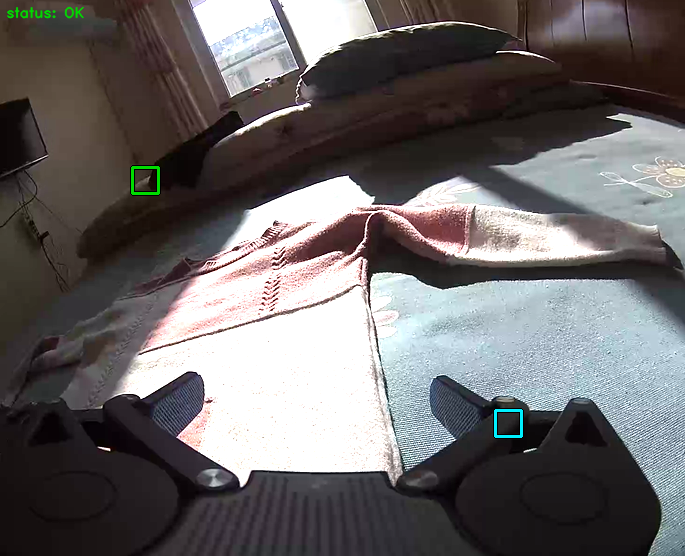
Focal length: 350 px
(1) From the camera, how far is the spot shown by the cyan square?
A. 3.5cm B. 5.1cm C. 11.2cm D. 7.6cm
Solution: D. 7.6cm
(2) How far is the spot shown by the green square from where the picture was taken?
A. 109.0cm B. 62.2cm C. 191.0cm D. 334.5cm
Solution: A. 109.0cm
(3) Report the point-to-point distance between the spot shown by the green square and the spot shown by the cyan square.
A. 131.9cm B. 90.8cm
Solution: A. 131.9cm
